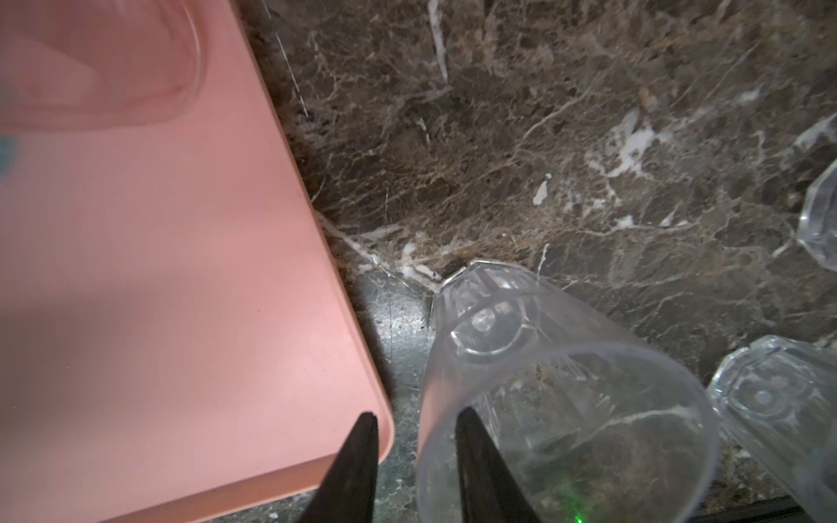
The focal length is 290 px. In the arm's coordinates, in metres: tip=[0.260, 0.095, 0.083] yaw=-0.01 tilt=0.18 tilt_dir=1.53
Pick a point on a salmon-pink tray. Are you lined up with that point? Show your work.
Salmon-pink tray: at (190, 382)
Where the gripper would land: (415, 426)
Error right in the image ≈ -0.129 m
Error up in the image ≈ -0.035 m, ignoring height (the point only appears above the landing spot because of the viewpoint)
Image right, in the arm's axes = (cos(yaw), sin(yaw)) = (cos(-0.01), sin(-0.01)) = (1.000, -0.010)
Image up, in the arm's axes = (-sin(yaw), cos(yaw)) = (0.010, 1.000)
Move = error right * image right + error up * image up = -0.129 * (1.000, -0.010) + (-0.035) * (0.010, 1.000) = (-0.129, -0.034) m
Target = tip + move = (0.260, 0.095) + (-0.129, -0.034) = (0.131, 0.061) m
Distance to move = sqrt((-0.129)^2 + (-0.034)^2) = 0.133 m
Lined up (within 0.02 m)? 0.133 >= 0.02, so no
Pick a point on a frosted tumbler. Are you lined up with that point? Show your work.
Frosted tumbler: at (754, 404)
Where the gripper would land: (415, 426)
Error right in the image ≈ 0.192 m
Error up in the image ≈ -0.047 m, ignoring height (the point only appears above the landing spot because of the viewpoint)
Image right, in the arm's axes = (cos(yaw), sin(yaw)) = (cos(-0.01), sin(-0.01)) = (1.000, -0.010)
Image up, in the arm's axes = (-sin(yaw), cos(yaw)) = (0.010, 1.000)
Move = error right * image right + error up * image up = 0.192 * (1.000, -0.010) + (-0.047) * (0.010, 1.000) = (0.192, -0.049) m
Target = tip + move = (0.260, 0.095) + (0.192, -0.049) = (0.452, 0.046) m
Distance to move = sqrt(0.192^2 + (-0.049)^2) = 0.198 m
Lined up (within 0.02 m)? 0.198 >= 0.02, so no
